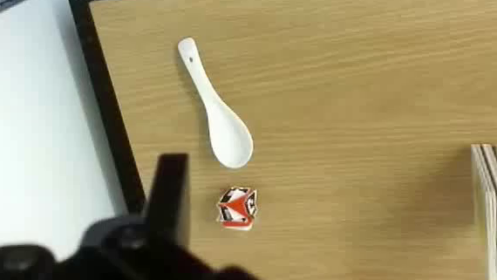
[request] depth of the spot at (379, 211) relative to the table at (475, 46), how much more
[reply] By about 10.1cm.
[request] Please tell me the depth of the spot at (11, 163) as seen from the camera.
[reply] Roughly 63.9cm.
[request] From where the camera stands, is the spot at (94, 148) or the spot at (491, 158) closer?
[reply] The spot at (491, 158).
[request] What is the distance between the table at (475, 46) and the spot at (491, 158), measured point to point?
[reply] About 10.3cm apart.
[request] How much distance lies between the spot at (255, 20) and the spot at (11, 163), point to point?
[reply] 28.1cm or so.
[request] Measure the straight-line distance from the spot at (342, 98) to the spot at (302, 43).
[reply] They're about 6.8cm apart.
